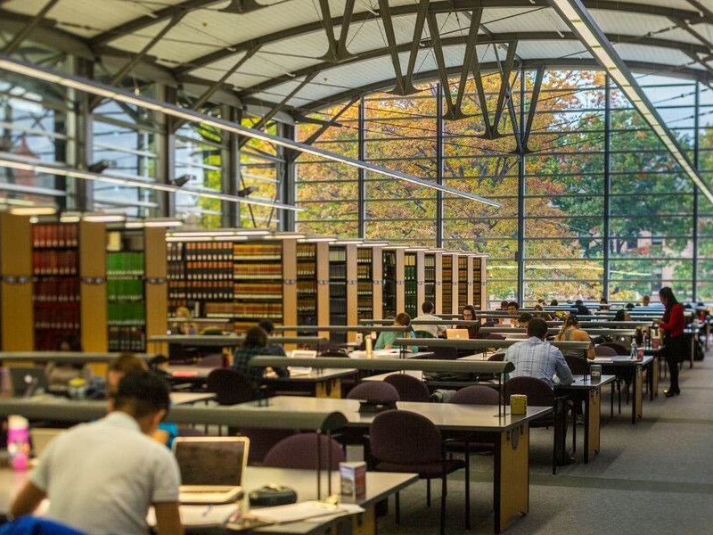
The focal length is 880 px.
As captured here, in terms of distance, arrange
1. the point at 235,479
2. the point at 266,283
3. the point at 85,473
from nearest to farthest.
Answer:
the point at 85,473
the point at 235,479
the point at 266,283

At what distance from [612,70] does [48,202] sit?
9.50 meters

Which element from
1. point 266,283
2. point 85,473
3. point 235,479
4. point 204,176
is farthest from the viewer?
point 204,176

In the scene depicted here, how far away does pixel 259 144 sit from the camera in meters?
24.4

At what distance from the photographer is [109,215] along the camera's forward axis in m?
12.2

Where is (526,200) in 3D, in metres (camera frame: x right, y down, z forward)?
(4.79, -1.90, 24.88)

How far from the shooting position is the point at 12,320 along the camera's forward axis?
9844mm

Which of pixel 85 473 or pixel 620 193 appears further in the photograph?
pixel 620 193

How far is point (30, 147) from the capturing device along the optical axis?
48.0 feet

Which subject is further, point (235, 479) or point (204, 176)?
point (204, 176)

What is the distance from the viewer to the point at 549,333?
11.5m

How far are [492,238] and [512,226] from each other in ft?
2.66

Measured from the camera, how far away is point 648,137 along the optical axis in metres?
24.2

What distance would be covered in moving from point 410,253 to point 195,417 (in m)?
17.0

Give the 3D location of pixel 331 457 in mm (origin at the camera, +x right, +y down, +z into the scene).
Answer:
(-112, 868, 4033)

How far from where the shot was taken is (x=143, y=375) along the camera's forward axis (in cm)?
304

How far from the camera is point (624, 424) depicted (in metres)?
9.93

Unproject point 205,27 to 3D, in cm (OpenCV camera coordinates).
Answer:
(-305, -485, 1790)

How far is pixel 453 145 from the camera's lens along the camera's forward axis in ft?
80.3

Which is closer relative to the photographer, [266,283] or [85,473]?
[85,473]

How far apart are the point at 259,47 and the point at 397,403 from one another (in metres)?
14.5

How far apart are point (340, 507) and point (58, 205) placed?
13.1 m

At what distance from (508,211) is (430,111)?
3.76m
